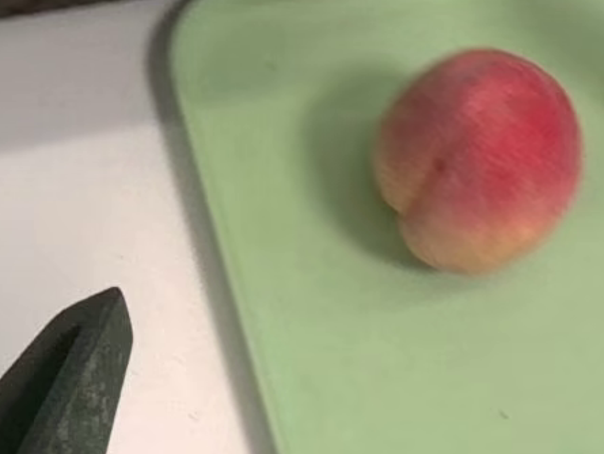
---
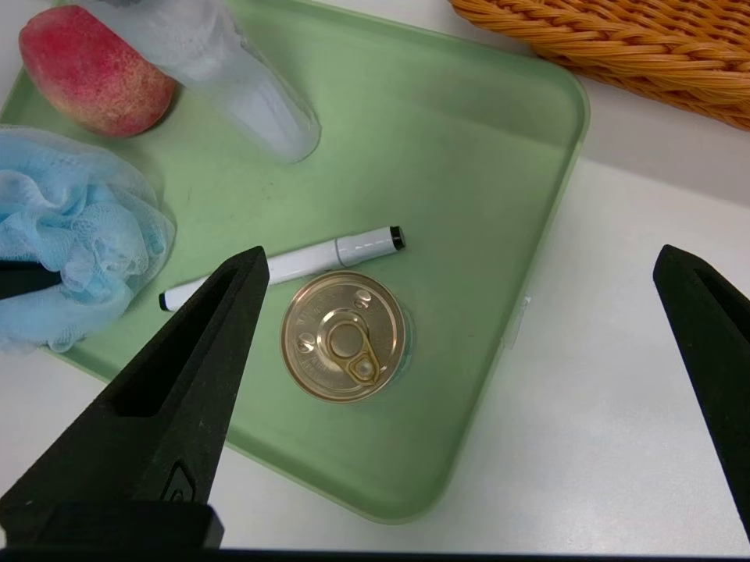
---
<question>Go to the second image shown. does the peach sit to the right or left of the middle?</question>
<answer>left</answer>
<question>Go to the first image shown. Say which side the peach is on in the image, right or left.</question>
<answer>right</answer>
